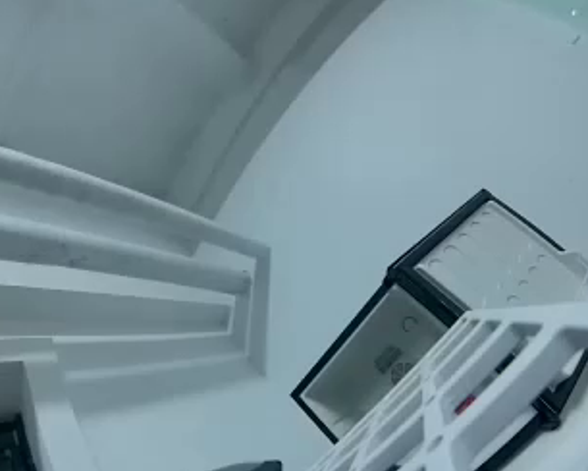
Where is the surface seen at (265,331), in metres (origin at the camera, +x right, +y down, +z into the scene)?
(-0.155, 0.478, 1.426)

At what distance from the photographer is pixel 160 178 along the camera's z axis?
2.318 metres

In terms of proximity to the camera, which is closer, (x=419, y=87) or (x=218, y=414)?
(x=218, y=414)

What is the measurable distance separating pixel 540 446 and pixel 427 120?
4.214 feet

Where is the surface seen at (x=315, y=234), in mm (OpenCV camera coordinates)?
(99, -7, 1397)

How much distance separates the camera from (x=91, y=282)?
1.027 meters

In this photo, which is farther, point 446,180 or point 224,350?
point 224,350

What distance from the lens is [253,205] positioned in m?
1.700

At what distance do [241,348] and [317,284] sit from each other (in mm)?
577

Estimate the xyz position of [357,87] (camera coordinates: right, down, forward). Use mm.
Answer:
(313, -788, 1522)

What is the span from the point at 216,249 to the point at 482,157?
4.743 feet

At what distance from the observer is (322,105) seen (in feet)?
5.312

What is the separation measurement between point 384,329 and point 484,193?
0.475m

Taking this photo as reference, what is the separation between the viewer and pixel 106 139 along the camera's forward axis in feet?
6.211

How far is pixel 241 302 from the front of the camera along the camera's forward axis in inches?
61.72

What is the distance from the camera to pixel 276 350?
1352mm

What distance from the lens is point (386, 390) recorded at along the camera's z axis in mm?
726

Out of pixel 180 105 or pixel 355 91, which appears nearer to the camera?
pixel 355 91

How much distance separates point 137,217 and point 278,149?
37.06 inches

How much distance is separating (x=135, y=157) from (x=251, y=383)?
1802 mm

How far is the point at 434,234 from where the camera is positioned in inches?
24.93

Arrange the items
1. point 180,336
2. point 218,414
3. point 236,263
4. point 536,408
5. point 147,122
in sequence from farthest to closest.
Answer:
point 147,122 → point 236,263 → point 180,336 → point 218,414 → point 536,408

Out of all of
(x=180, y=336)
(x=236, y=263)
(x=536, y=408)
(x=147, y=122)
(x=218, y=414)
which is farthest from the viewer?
(x=147, y=122)
